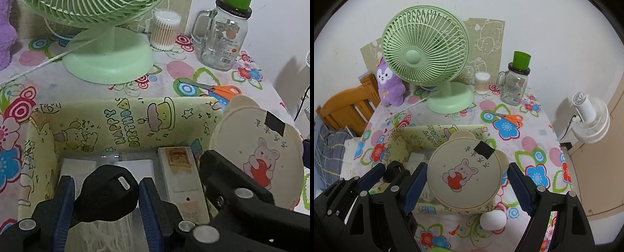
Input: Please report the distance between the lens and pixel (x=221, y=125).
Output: about 5.1 inches
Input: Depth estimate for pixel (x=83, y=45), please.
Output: about 14.3 inches
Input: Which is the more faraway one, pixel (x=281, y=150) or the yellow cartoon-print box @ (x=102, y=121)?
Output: the yellow cartoon-print box @ (x=102, y=121)
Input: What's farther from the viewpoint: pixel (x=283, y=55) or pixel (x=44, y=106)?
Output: pixel (x=283, y=55)
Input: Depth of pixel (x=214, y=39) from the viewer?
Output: about 15.9 inches
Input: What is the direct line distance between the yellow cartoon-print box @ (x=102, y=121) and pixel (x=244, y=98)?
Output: about 5.5 inches
